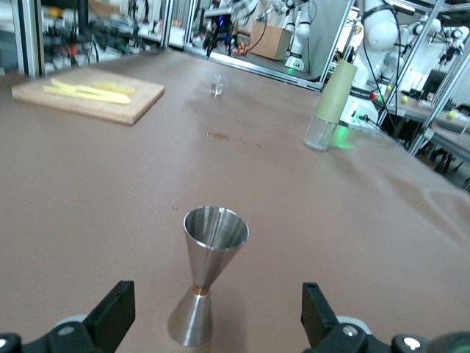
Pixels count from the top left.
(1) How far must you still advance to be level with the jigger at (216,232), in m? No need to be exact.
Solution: Around 0.06 m forward.
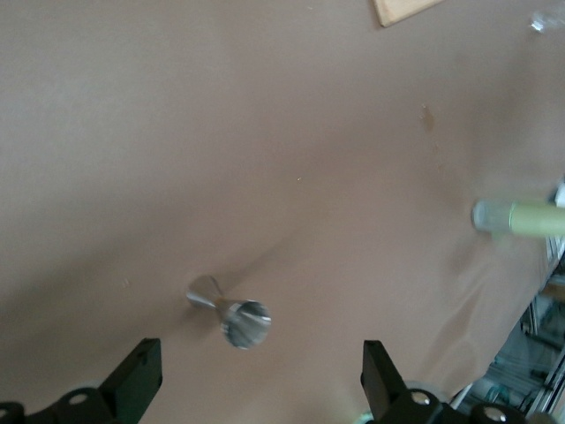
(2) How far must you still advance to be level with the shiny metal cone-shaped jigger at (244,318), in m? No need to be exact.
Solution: Around 0.17 m forward.
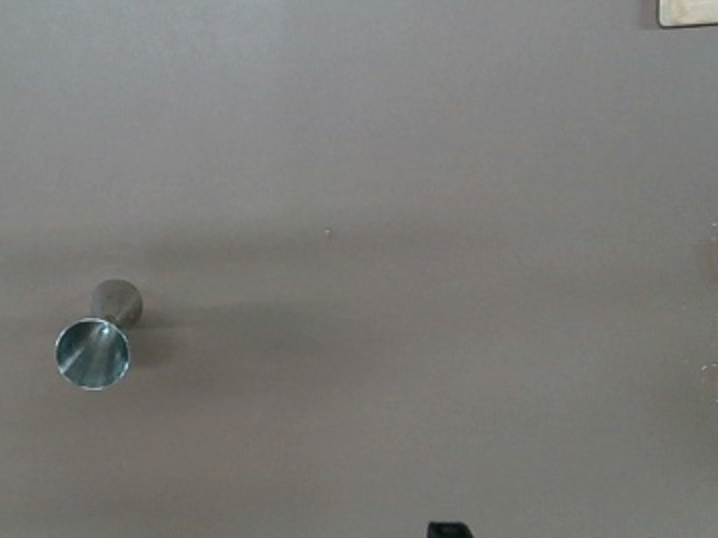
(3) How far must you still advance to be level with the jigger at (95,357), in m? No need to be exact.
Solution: Around 0.34 m forward.
